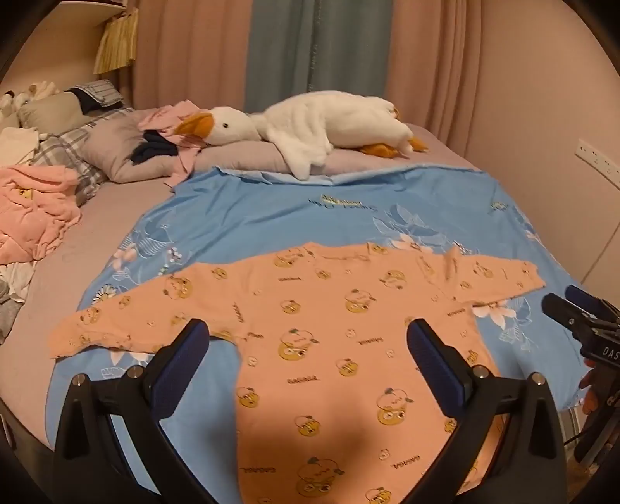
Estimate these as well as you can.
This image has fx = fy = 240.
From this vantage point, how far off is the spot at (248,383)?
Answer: 8.8 in
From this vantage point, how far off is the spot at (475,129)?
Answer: 47.4 in
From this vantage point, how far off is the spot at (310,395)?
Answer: 8.9 in
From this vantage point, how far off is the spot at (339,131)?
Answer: 26.3 in
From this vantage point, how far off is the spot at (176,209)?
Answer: 18.8 in
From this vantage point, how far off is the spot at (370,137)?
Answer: 27.2 in
